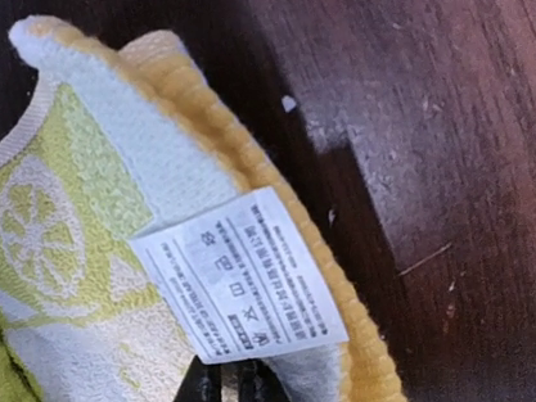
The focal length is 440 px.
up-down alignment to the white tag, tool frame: up by 37mm
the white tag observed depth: 73mm
